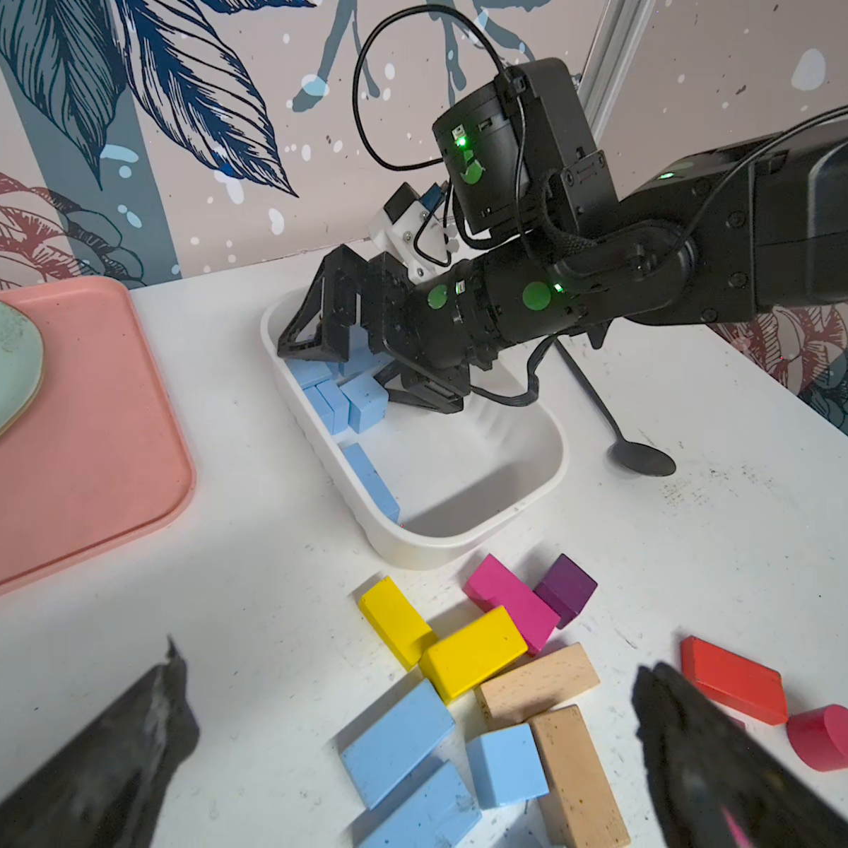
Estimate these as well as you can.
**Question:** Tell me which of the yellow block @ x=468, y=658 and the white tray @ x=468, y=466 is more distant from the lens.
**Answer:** white tray

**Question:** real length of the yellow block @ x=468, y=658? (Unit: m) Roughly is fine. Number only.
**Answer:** 0.06

